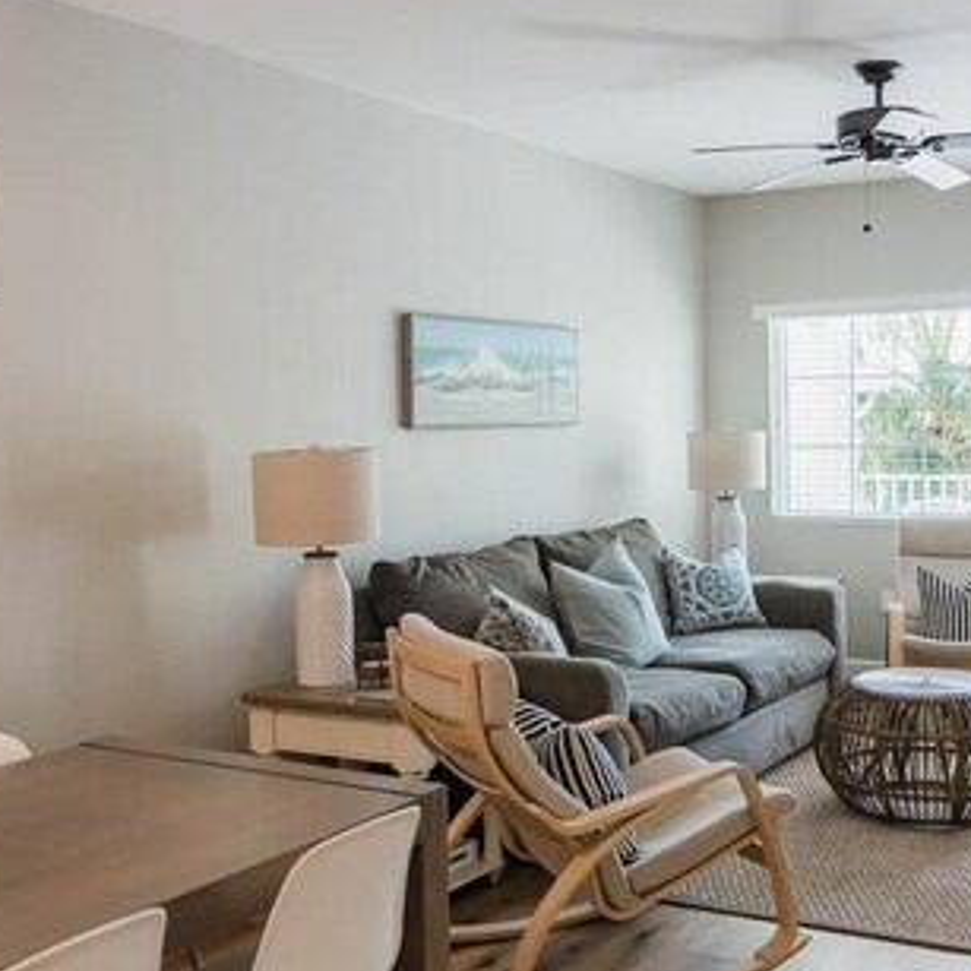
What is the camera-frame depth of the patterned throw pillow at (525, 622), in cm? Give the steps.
Edge pixels: (482, 610), (568, 654)
Actual size parallel to the image plane: about 32.0 cm
Size in pixels = sqrt((568 - 482)^2 + (654 - 610)^2) = 97 px
Focal length: about 1430 px
Depth = focal length * actual size / size in pixels = 1430 * 32.0 / 97 = 471.8 cm
